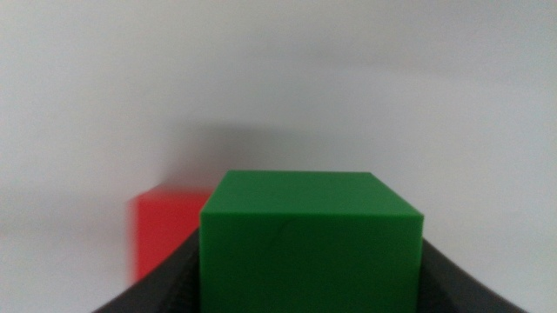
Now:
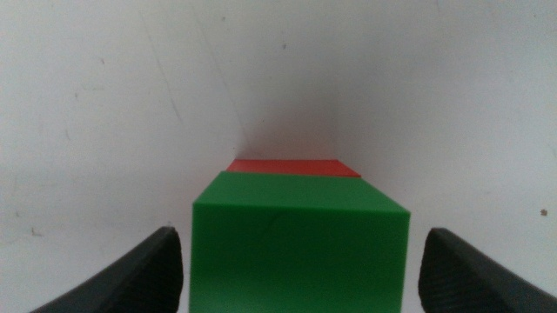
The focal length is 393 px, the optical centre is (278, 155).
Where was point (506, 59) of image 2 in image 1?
[361, 124]
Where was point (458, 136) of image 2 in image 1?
hidden
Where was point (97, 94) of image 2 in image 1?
[62, 130]
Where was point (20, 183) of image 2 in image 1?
out of view
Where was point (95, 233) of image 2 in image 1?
[51, 233]
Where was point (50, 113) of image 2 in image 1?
[26, 141]
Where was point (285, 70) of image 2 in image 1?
[203, 121]
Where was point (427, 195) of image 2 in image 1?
hidden
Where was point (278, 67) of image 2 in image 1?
[198, 119]
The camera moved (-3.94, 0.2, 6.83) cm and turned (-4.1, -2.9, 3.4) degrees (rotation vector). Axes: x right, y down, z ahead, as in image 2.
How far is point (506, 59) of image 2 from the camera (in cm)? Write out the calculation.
Match in image 1: (361, 124)
Lens distortion: small
With the camera's turn undone = (361, 124) rotated by (4.1, 2.9, -3.4) degrees = (380, 89)
Parallax in x = 380 − 506 = -126 px
Pixels from centre = 380 − 278 = 102 px
Depth = (focal length × move right − pixels from centre × move ahead) ÷ parallax = (393 × (-3.94) − 102 × 6.83) ÷ (-126) = (-1548.42 − 696.66) ÷ (-126) = -2245.08 ÷ (-126) = 17.8 cm
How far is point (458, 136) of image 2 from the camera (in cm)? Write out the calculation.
Match in image 1: hidden, so can't triangulate
Depth by eye ≈ 18.3 cm
